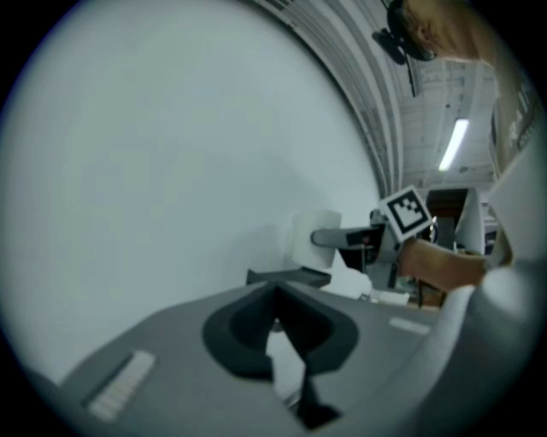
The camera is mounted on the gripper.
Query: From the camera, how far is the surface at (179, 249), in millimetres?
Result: 154 millimetres
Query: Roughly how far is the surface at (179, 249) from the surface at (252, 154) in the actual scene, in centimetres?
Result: 21.1 centimetres
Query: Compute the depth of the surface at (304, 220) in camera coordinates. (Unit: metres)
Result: 0.216 metres
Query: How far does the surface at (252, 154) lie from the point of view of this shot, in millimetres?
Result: 240 millimetres
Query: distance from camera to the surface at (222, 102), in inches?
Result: 7.5 inches
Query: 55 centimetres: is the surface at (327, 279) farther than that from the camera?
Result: no
